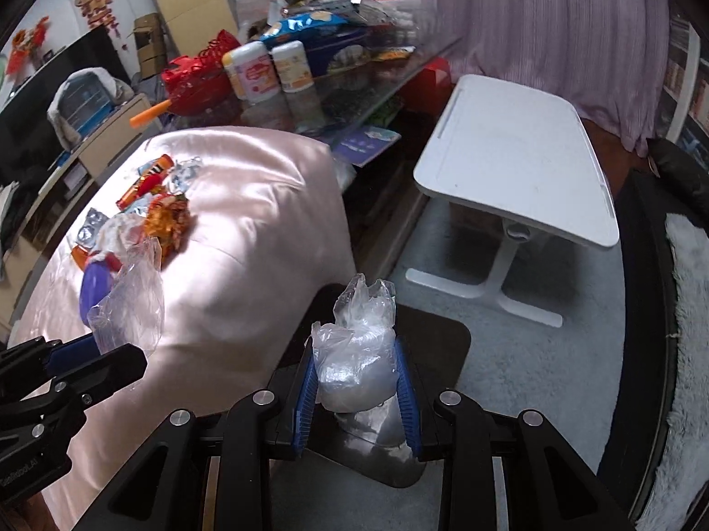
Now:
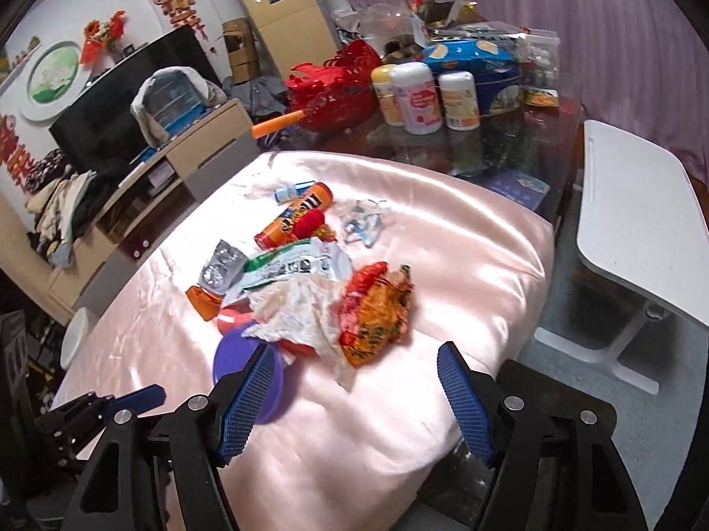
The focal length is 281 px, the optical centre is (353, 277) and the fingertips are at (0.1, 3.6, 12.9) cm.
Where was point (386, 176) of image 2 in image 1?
[207, 139]
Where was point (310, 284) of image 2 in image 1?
[123, 217]
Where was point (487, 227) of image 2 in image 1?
[261, 156]
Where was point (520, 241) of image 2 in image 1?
[283, 161]
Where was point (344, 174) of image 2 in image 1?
[186, 144]
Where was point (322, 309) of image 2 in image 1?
[124, 230]
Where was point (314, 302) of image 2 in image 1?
[119, 225]
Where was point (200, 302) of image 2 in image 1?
[79, 257]
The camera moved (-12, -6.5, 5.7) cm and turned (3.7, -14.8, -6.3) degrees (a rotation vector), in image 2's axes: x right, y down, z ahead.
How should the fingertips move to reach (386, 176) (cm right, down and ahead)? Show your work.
In image 1: (207, 139)
Lens distortion: too large to triangulate
Depth ~ 28.2 cm
Right of the camera ~ 3.5 cm
Down from the camera ~ -10.7 cm
From the fingertips = (right, down, depth) - fingertips = (3.5, -10.7, 28.2) - (0.1, 3.6, 12.9) = (3.4, -14.3, 15.3) cm
Would closing now pinch that exact spot? no
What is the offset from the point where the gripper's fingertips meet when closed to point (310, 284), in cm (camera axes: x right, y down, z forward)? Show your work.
In image 1: (123, 217)
Lens distortion: too large to triangulate
Depth ~ 17.8 cm
Right of the camera = (x - centre x) * depth / focal length = (310 - 353) * 17.8 / 281 = -2.7 cm
Down from the camera = (y - centre y) * depth / focal length = (284 - 277) * 17.8 / 281 = 0.4 cm
From the fingertips = (right, down, depth) - fingertips = (-2.7, 0.4, 17.8) - (0.1, 3.6, 12.9) = (-2.8, -3.2, 4.9) cm
Would closing now pinch that exact spot? no
